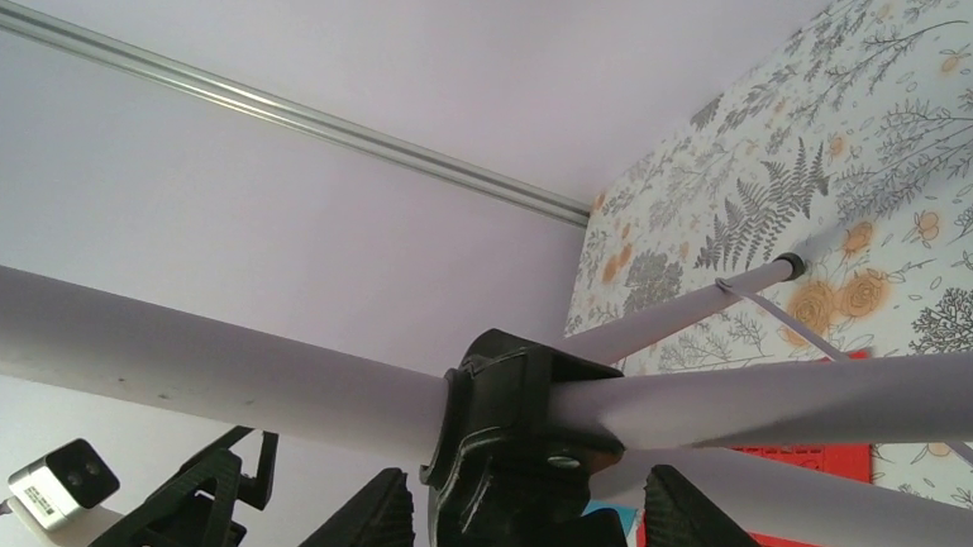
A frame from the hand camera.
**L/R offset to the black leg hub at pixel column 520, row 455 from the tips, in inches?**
Left by 0.1 inches.

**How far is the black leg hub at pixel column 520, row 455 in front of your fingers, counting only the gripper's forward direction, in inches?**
0.2 inches.

